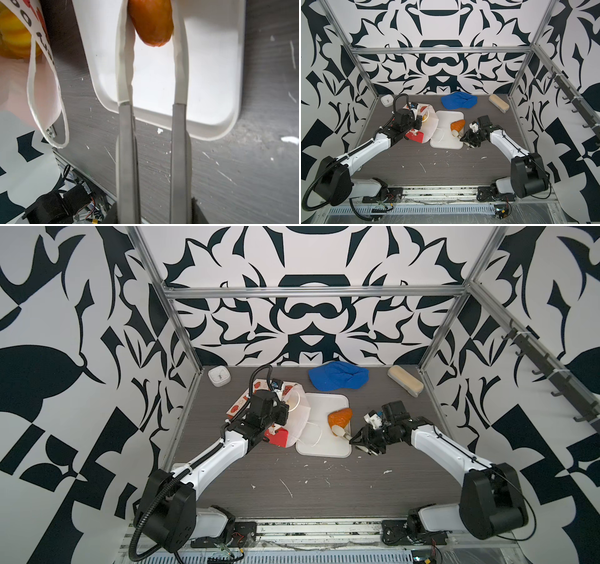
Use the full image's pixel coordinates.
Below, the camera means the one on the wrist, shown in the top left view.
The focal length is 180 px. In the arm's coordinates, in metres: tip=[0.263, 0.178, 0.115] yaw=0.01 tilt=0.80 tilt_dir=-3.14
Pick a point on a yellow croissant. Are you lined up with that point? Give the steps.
Yellow croissant: at (6, 31)
Going straight down, the gripper lands at: (236, 129)
Error right in the picture ~ -0.364 m
Error up in the picture ~ 0.060 m
Picture right, in the arm's axes = (cos(yaw), sin(yaw)) = (cos(0.01), sin(0.01)) = (1.000, 0.010)
Picture up, in the arm's axes = (-sin(yaw), cos(yaw)) = (-0.010, 1.000)
Move = error right * picture right + error up * picture up = -0.364 * (1.000, 0.010) + 0.060 * (-0.010, 1.000) = (-0.365, 0.056) m
Target = tip + move = (0.263, 0.178) + (-0.365, 0.056) = (-0.102, 0.234) m
Length of the move = sqrt((-0.365)**2 + 0.056**2) = 0.369 m
Lined up (within 0.02 m)? 0.369 >= 0.02, so no
